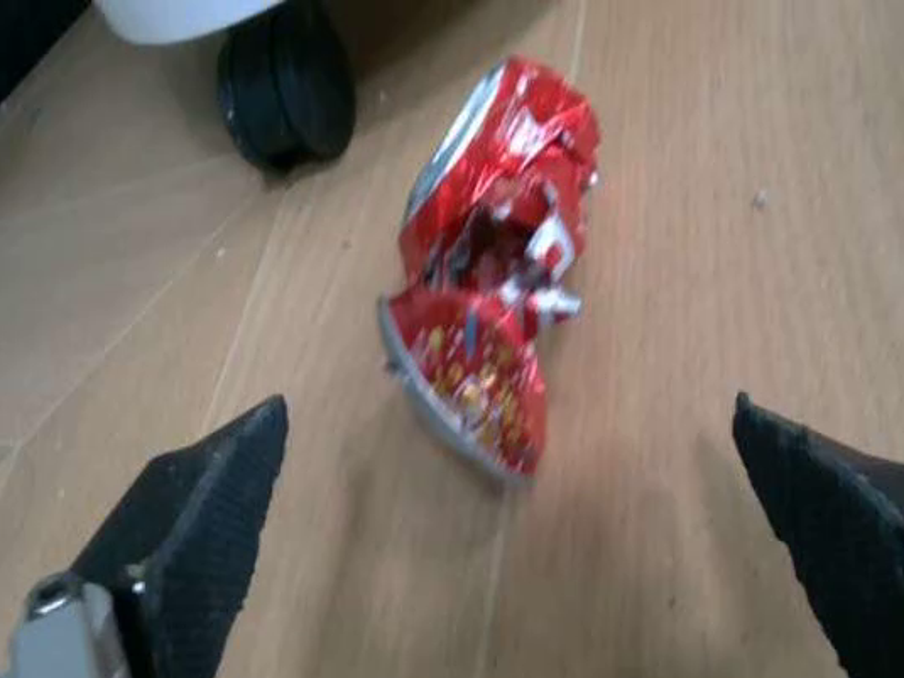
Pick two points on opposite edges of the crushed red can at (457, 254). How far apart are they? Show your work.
Actual span ~ 5.4 cm
Edges: (400, 240), (560, 280)
Span in the image = sqrt((560 - 400)**2 + (280 - 240)**2) = 165 px
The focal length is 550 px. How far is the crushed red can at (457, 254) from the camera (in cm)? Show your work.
Distance from the camera = focal length * actual span / span in the image = 550 * 5.4 / 165 = 18.0 cm
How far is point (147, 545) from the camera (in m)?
0.079
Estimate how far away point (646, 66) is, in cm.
21.6
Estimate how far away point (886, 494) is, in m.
0.080
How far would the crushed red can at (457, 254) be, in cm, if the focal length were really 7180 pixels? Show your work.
Distance from the camera = focal length * actual span / span in the image = 7180 * 5.4 / 165 = 235.0 cm
